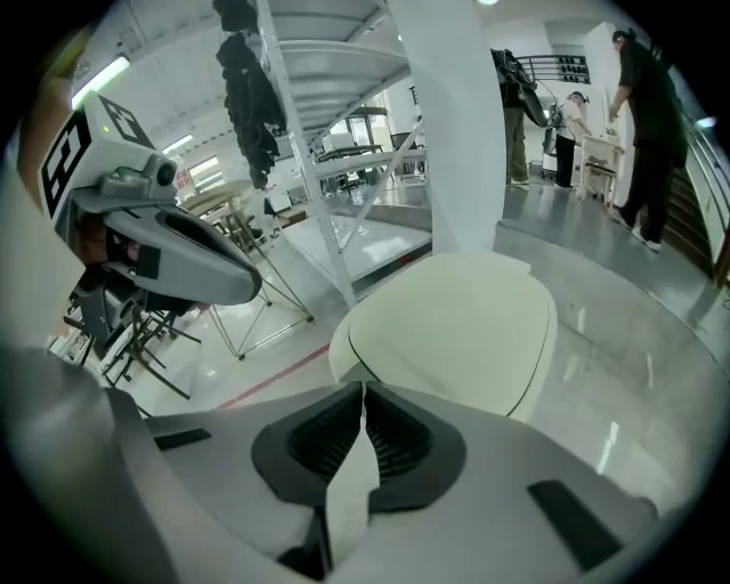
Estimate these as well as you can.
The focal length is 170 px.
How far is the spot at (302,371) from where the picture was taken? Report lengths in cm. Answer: 62.6 cm
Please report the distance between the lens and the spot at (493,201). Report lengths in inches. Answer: 20.7 in
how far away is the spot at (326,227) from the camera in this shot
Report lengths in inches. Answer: 20.1 in
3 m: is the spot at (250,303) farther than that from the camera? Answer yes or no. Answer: no
